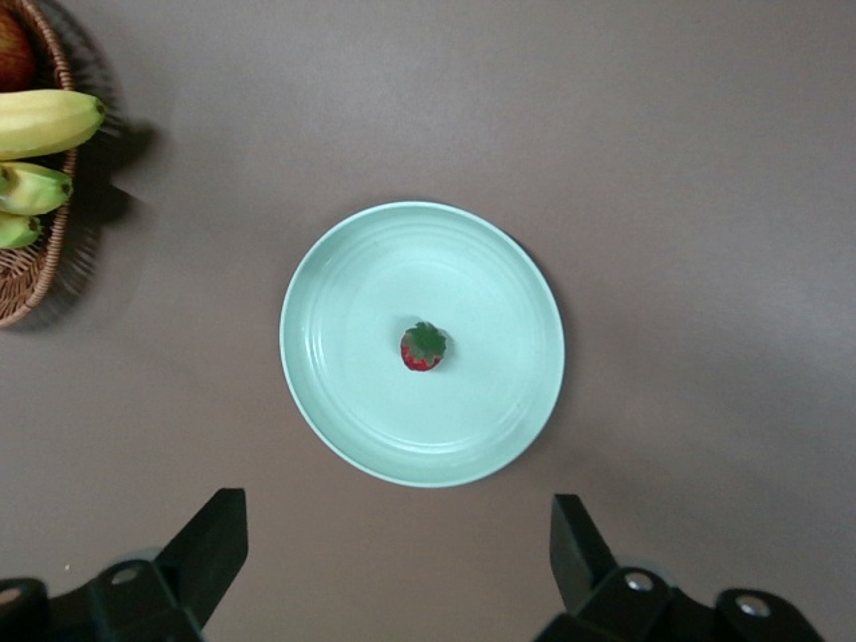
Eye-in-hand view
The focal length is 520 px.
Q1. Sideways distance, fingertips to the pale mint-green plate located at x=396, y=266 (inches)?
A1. left 0.6

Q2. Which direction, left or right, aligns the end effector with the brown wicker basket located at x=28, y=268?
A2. left

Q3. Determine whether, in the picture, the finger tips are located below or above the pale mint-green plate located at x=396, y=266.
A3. Below

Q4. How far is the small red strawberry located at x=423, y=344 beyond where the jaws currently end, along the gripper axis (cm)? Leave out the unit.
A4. 18.5

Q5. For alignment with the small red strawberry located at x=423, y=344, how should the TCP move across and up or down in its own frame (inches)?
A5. right 0.2 and up 1.4

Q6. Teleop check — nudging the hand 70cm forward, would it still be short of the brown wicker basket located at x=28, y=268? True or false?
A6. False

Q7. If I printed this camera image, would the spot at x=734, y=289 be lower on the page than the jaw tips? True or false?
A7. False

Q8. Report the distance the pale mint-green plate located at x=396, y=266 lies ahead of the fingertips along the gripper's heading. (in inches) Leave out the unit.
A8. 8.1

